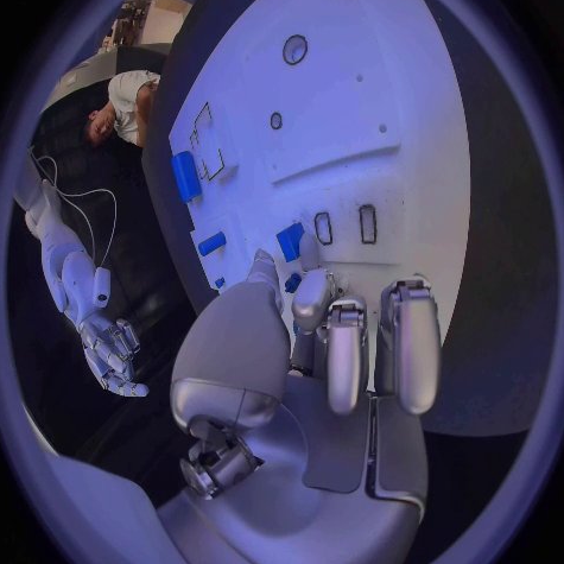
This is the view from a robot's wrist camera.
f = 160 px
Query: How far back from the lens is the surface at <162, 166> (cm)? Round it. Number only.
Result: 28
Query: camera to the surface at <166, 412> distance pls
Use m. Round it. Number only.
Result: 0.53
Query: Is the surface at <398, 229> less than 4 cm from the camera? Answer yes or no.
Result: No
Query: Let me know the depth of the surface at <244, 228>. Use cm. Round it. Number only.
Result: 20
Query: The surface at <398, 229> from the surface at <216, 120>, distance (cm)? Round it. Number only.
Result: 19
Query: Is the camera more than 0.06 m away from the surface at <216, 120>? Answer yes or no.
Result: Yes
